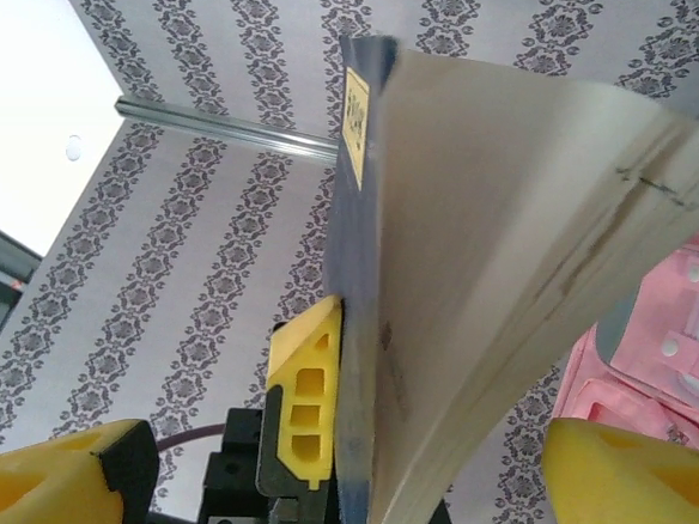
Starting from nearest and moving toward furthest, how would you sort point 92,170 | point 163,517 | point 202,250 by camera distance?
point 163,517, point 202,250, point 92,170

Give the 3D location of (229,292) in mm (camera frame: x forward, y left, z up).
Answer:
(803, 205, -52)

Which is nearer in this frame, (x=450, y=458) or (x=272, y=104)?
(x=450, y=458)

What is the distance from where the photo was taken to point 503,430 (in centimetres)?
72.2

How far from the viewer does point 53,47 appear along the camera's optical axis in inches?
31.03

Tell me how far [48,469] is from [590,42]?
676mm

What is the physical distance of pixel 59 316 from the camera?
78.6 cm

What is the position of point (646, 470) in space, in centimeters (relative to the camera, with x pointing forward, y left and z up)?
(6.9, -4.4, -3.1)

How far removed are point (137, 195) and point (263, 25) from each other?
1.310ft

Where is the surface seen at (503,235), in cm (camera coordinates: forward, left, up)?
(8.0, -2.6, 0.5)

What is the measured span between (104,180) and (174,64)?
25.9cm

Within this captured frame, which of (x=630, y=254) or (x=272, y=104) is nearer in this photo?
(x=630, y=254)

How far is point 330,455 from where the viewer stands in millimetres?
163

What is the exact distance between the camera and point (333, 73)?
736 mm

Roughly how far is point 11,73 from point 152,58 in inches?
8.56

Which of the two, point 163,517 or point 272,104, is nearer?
point 163,517

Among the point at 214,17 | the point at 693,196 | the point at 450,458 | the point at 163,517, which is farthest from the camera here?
the point at 214,17

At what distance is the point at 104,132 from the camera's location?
95.5cm

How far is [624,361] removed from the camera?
395 millimetres

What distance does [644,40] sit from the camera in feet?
1.804

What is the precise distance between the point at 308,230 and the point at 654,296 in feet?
1.877

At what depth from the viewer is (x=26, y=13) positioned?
2.387 ft

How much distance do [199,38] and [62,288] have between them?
48.0 cm
